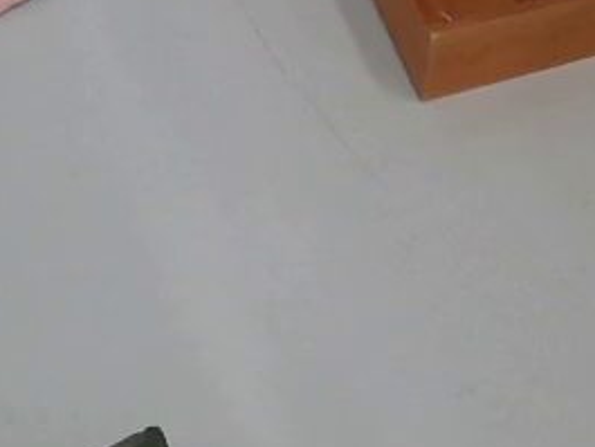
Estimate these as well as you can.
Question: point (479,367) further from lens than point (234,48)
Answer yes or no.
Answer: No

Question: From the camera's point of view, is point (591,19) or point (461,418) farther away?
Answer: Point (591,19)

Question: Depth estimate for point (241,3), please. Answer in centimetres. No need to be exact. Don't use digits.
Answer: Forty-nine centimetres

